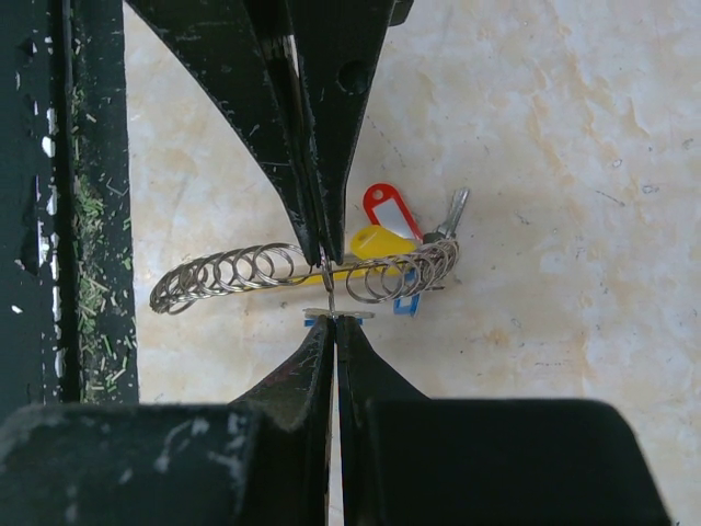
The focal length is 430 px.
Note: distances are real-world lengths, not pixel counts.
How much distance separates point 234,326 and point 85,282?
0.327ft

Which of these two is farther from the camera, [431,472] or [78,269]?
[78,269]

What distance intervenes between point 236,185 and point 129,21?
120 mm

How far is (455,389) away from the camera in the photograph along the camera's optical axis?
9.72 inches

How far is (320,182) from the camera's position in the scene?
122mm

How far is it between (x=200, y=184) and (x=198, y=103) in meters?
0.049

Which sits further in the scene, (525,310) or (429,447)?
(525,310)

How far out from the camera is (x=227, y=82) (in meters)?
0.091

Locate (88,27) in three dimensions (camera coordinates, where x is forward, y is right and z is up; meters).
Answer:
(0.269, -0.166, 0.151)

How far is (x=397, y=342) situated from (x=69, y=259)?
7.87 inches

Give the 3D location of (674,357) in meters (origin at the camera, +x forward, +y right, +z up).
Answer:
(0.251, 0.192, -0.054)

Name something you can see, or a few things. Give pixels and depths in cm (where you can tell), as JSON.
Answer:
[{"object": "blue key", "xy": [356, 315]}, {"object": "red tag", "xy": [389, 206], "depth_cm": 25.0}, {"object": "yellow tag", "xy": [378, 241], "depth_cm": 23.8}]

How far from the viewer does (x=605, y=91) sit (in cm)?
25.9

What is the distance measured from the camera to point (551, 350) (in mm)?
250

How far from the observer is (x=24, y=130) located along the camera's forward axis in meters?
0.246

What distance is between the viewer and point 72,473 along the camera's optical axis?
0.038m

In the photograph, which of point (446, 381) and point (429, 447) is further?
point (446, 381)

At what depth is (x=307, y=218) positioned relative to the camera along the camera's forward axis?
137mm
